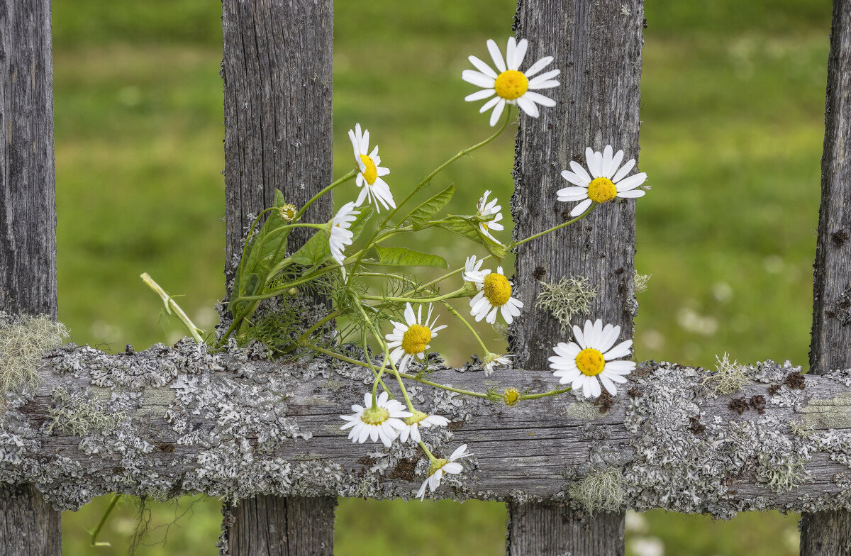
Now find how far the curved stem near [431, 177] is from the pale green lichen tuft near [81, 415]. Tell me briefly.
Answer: It's about 7.0 in.
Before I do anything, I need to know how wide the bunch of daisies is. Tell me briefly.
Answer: The bunch of daisies: about 6.8 in.
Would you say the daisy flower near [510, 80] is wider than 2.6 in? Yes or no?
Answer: no
